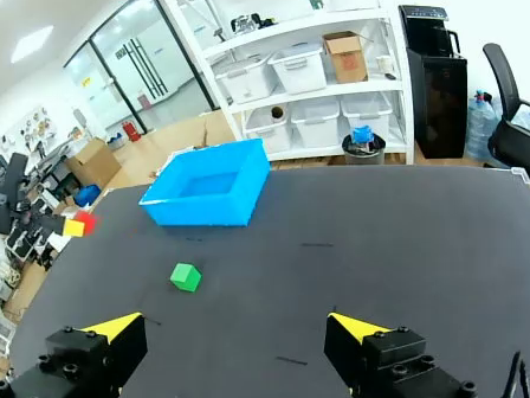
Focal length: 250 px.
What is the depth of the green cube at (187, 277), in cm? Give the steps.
Actual size ~ 4.5 cm
Opposite edges: (172, 270), (199, 283)
Size in pixels = sqrt((199 - 172)**2 + (283 - 270)**2) = 30 px
Depth = focal length * actual size / size in pixels = 250 * 4.5 / 30 = 37.5 cm
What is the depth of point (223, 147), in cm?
49.8
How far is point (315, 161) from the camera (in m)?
1.606
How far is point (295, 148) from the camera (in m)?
1.591
